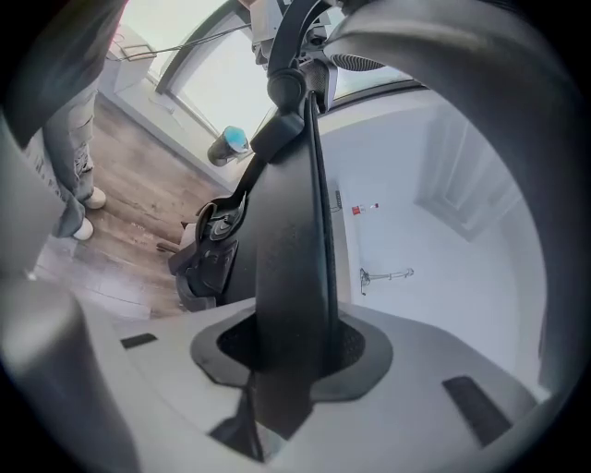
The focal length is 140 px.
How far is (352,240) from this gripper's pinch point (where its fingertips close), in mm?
886

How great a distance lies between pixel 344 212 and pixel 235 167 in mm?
1022

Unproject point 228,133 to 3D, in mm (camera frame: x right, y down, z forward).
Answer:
(-450, -666, 757)

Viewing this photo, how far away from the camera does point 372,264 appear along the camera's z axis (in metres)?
1.203

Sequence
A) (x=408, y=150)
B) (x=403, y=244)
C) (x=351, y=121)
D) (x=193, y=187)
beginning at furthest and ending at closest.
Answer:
1. (x=403, y=244)
2. (x=193, y=187)
3. (x=408, y=150)
4. (x=351, y=121)

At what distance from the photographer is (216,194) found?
1062 mm

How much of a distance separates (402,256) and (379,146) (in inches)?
37.54

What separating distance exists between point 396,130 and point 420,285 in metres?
1.190

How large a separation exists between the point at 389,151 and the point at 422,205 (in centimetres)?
82.1

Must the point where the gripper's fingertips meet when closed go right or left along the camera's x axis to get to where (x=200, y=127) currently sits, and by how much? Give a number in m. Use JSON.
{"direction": "left", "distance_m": 0.774}

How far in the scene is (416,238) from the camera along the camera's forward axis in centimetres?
107.5

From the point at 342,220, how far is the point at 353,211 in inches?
4.39

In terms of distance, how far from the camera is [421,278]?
3.049 feet

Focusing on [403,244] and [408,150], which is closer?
[408,150]

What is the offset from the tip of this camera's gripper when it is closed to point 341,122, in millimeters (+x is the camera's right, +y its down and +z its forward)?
(269, -700, 558)

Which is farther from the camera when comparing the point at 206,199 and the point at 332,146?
the point at 206,199

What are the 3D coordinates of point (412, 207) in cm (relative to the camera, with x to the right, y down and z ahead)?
(120.7, -27.1, 119.0)

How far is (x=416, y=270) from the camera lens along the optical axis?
3.220 feet

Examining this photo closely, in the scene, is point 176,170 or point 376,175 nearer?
point 176,170

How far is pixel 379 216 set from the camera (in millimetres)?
1347

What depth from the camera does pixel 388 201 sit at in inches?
49.75

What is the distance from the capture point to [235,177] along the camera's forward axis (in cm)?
106.5

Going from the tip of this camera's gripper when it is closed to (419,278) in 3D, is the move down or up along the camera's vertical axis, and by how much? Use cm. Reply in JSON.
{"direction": "down", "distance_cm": 33.7}

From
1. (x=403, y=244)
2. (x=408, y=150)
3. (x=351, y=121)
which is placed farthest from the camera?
(x=403, y=244)

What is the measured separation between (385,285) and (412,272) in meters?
0.273

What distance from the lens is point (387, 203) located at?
4.245ft

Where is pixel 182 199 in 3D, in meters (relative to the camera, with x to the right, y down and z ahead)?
(-0.791, -0.239, 0.797)
